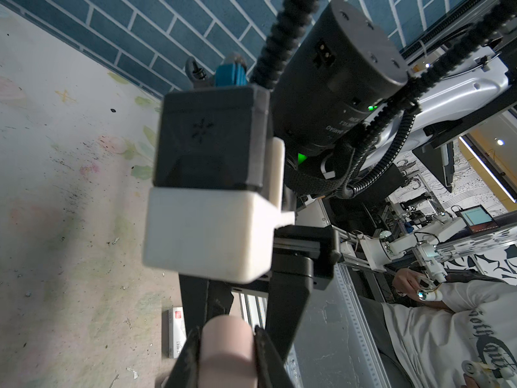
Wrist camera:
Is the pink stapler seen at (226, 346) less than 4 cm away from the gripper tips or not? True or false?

True.

